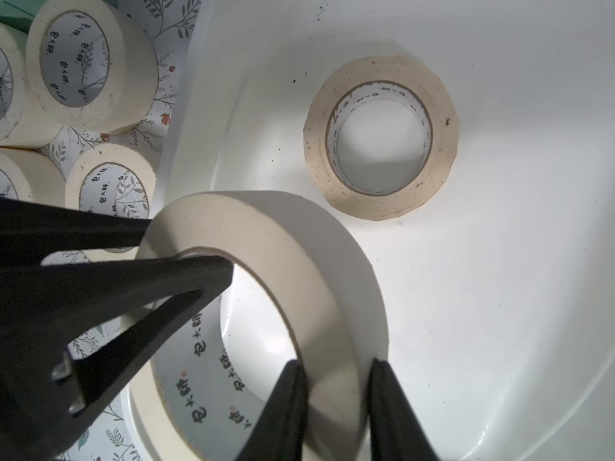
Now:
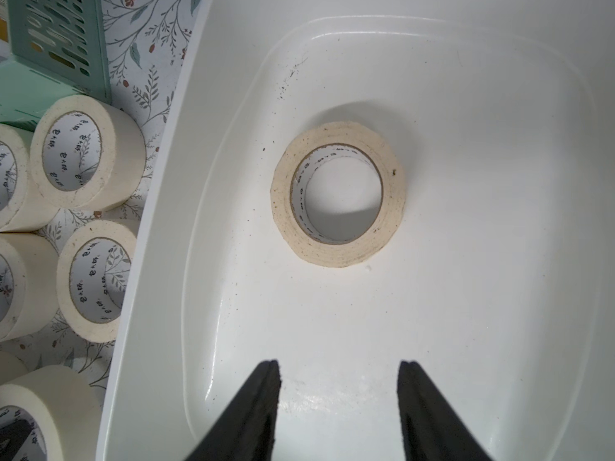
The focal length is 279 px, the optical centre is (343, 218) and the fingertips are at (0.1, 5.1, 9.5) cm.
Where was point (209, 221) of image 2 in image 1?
[232, 157]
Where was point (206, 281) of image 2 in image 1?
[226, 222]
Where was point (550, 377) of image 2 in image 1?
[573, 349]
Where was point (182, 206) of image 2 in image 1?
[206, 137]
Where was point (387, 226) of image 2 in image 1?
[432, 182]
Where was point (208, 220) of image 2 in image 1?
[231, 156]
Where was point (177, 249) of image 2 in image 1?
[199, 185]
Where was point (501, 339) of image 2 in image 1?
[528, 308]
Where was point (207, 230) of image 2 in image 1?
[229, 167]
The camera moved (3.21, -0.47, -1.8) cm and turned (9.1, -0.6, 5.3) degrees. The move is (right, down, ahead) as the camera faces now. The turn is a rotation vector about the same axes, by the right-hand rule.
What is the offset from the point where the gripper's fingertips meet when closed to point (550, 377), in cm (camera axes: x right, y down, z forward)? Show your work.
Same point in image 1: (573, 349)
Lens distortion: small
Without the rotation = (573, 349) rotated by (-9.1, 0.6, -5.3) degrees = (613, 384)
Parallax in x = 613 - 550 = 63 px
Pixels from centre = 613 - 343 = 270 px
Depth = (focal length * move right - pixels from centre * move ahead) / parallax = (279 * 3.21 - 270 * (-1.8)) / 63 = (895.59 - (-486)) / 63 = 1381.59 / 63 = 21.9 cm
Right of the camera: about 16.3 cm
Down from the camera: about 11.7 cm
From the fingertips = (right, down, depth) - fingertips = (16.3, 11.7, 21.9) - (0.1, 5.1, 9.5) = (16.2, 6.6, 12.4) cm
Is that point where the fingertips would close? no
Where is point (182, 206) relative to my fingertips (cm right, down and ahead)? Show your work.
Same point in image 1: (206, 137)
Lens distortion: small
Without the rotation = (206, 137) rotated by (-9.1, 0.6, -5.3) degrees = (209, 196)
Parallax in x = 209 - 182 = 27 px
Pixels from centre = 209 - 343 = -134 px
Depth = (focal length * move right - pixels from centre * move ahead) / parallax = (279 * 3.21 - (-134) * (-1.8)) / 27 = (895.59 - 241.2) / 27 = 654.39 / 27 = 24.2 cm
Right of the camera = (x - centre x) * depth / focal length = (182 - 343) * 24.2 / 279 = -14.0 cm
Down from the camera = (y - centre y) * depth / focal length = (206 - 218) * 24.2 / 279 = -1.0 cm
From the fingertips = (right, down, depth) - fingertips = (-14.0, -1.0, 24.2) - (0.1, 5.1, 9.5) = (-14.1, -6.1, 14.7) cm
Is that point where the fingertips would close? no
